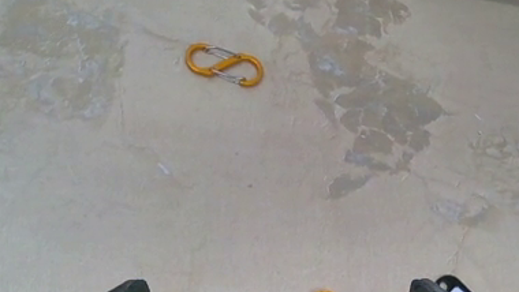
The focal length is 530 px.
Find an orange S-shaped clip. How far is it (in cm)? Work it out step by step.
Location: (228, 57)
Endpoints: (185, 55), (262, 74)
Size in the image = √((262 − 185)² + (74 − 55)²) = 79 px
Real size ≈ 5.2 cm
Depth = focal length × real size / size in the image = 530 × 5.2 / 79 = 34.9 cm
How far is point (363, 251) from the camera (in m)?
0.346
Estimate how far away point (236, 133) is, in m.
0.344
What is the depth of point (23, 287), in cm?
28.5
